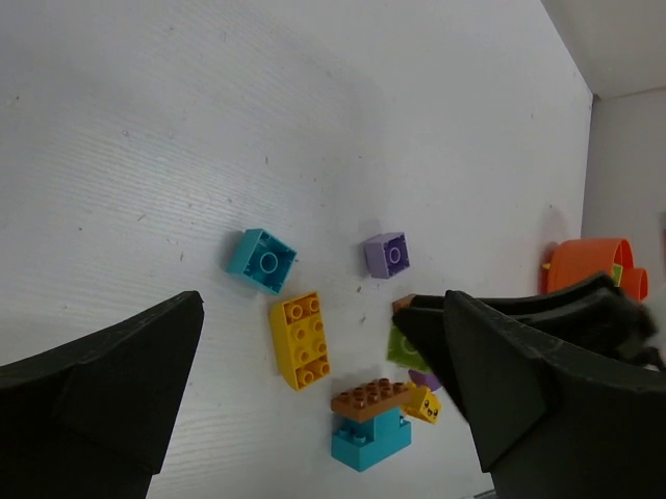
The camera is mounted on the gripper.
- After rotating this photo by 180 degrees, is the teal lego seen at (262,260) to the left or right of the purple lego seen at (387,257)?
- right
- Which is horizontally closer to the right edge of the image, the purple lego seen at (387,257) or the teal lego seen at (262,260)?
- the purple lego
